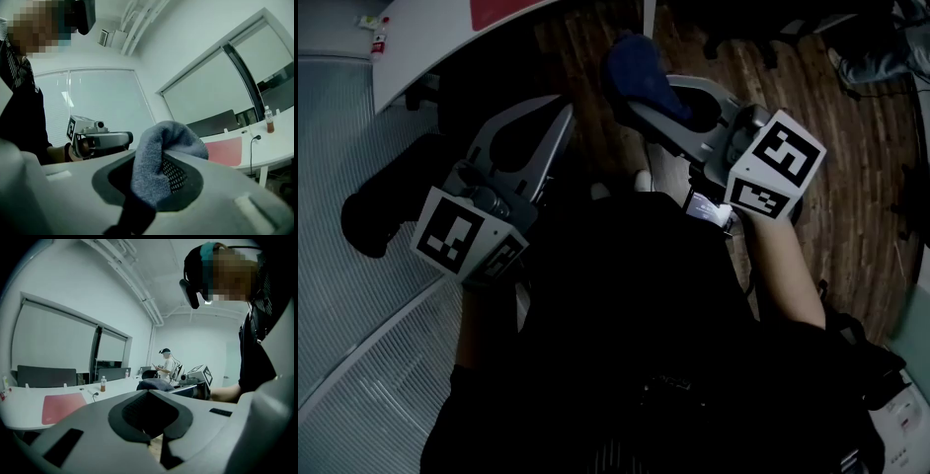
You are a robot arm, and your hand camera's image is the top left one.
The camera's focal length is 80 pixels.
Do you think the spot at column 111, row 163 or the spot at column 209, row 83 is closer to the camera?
spot at column 111, row 163
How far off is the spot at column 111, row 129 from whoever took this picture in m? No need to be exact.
1.07
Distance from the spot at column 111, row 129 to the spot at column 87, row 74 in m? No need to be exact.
0.93
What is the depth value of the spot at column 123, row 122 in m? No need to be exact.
1.18
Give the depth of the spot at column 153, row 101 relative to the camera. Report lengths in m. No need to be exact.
1.55
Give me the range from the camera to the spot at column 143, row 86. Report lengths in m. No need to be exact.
1.53
